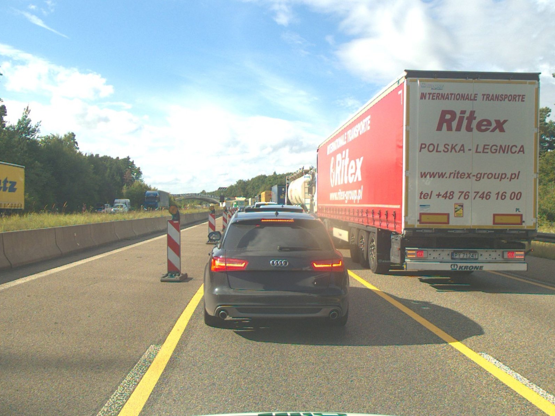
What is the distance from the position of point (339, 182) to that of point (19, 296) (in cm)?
1100

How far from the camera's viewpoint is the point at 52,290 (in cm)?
992

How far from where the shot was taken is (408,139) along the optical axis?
10343 millimetres

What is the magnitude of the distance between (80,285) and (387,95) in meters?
7.30

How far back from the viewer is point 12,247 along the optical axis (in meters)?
13.8

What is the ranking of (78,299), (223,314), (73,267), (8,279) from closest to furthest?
(223,314)
(78,299)
(8,279)
(73,267)

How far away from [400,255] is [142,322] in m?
5.12

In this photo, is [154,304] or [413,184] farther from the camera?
[413,184]

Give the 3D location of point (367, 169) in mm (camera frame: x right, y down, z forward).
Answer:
(2237, -916, 13967)

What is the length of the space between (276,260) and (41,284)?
20.5 feet

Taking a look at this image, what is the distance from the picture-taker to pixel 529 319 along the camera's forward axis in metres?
7.92

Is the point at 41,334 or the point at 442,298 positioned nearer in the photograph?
the point at 41,334

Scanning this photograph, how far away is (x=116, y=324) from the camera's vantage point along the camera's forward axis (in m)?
7.18

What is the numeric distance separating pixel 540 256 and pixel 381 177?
849 cm

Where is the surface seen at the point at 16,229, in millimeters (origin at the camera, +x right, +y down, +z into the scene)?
(-6954, 543, 14886)

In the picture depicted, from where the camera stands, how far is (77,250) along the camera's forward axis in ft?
59.6

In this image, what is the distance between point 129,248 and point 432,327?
14.8 meters

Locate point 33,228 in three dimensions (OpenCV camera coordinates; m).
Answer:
(-6.92, 0.55, 15.84)

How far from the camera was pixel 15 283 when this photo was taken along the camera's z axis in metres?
10.8

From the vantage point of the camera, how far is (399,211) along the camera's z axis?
10846 millimetres

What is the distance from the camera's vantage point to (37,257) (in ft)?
49.1

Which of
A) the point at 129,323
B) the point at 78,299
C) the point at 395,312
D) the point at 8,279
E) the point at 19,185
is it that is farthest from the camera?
the point at 19,185

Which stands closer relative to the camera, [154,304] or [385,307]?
[154,304]
